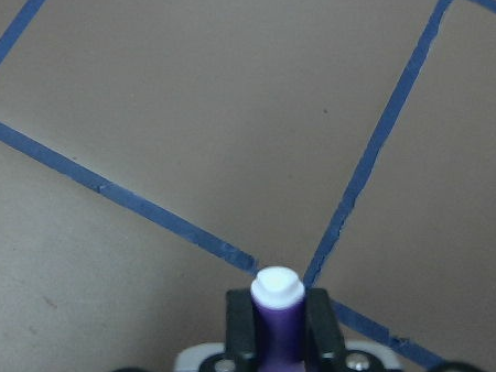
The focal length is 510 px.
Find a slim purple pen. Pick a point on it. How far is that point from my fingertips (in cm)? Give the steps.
Where the fingertips would meet: at (276, 321), depth ≈ 16.0 cm
Slim purple pen: at (276, 290), depth ≈ 14.5 cm
Forward = object depth − fingertip depth = 14.5 − 16.0 = -1.5 cm
Right of the fingertips ≈ -0.1 cm
Down from the fingertips ≈ -1.4 cm
Distance = √(forward² + right² + down²) = √((-1.5)² + (-0.1)² + (-1.4)²) = 2.1 cm
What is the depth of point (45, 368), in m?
0.291
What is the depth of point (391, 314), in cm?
30.8
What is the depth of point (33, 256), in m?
0.305
